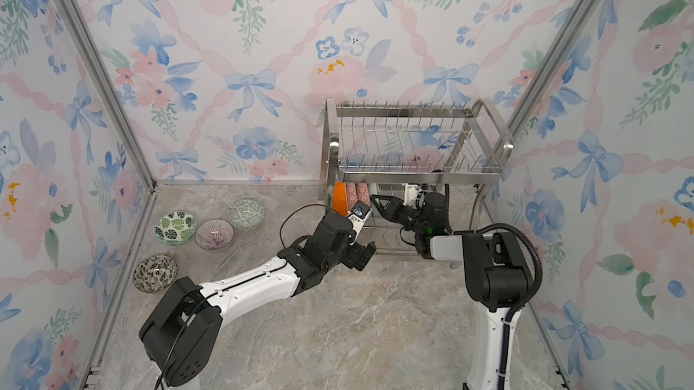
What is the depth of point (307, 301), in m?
0.95
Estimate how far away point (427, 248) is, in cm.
85.3
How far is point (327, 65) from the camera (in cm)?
94.5
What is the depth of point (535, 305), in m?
1.00
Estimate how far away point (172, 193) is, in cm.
120.5
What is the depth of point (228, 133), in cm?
111.2
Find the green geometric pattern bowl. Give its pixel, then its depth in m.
(243, 214), 1.118 m
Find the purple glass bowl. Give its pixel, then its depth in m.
(214, 234), 1.066 m
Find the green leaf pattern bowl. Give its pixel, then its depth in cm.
(174, 227), 108.5 cm
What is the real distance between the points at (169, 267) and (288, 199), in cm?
44.1
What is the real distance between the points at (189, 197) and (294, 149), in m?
0.40
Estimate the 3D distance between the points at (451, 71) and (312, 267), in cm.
71.5
